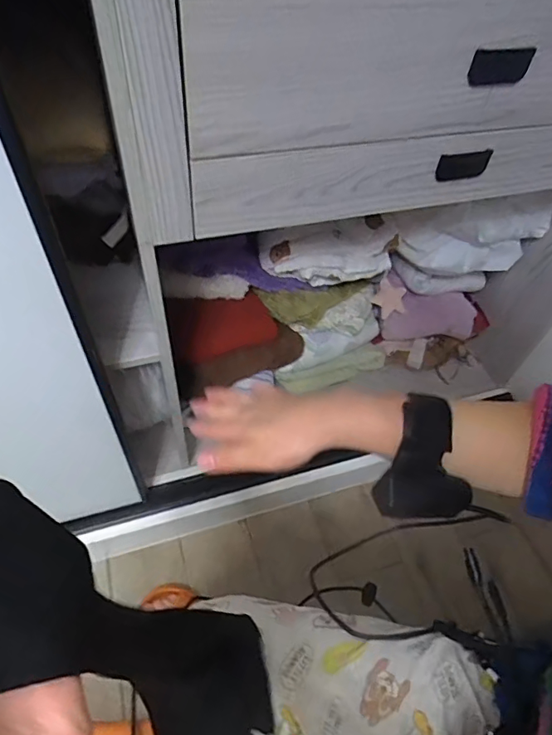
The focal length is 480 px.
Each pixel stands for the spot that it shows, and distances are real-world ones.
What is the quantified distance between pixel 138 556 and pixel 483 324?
959mm

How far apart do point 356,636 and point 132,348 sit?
477mm

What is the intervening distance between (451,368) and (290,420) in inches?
37.31

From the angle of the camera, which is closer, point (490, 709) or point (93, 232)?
point (490, 709)

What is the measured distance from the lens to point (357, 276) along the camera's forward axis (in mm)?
944

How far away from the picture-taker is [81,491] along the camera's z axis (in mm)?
867

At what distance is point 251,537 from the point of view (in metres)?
1.040

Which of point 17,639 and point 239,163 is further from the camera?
point 239,163

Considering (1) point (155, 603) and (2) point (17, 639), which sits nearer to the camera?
(2) point (17, 639)

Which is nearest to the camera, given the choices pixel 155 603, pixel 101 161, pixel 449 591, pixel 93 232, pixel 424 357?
pixel 101 161

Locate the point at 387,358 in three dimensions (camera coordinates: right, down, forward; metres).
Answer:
(0.278, -0.022, 1.200)

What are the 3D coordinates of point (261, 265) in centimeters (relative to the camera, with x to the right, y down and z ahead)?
(-2.8, -19.3, 91.4)

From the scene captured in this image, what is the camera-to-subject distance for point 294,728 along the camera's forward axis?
450 millimetres

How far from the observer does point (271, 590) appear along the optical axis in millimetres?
1005

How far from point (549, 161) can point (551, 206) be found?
292 millimetres

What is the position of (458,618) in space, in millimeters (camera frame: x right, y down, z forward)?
(382, 525, 1005)

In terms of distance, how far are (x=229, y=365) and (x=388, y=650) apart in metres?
0.593

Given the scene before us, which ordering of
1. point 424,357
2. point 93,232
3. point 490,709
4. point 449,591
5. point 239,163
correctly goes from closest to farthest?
point 490,709, point 239,163, point 93,232, point 449,591, point 424,357

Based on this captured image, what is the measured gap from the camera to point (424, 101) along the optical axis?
515mm

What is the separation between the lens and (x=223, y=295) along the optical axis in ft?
3.163

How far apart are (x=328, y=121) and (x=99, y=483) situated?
70.6 cm

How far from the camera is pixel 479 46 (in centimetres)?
48.6

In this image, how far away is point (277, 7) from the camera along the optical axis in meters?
0.393
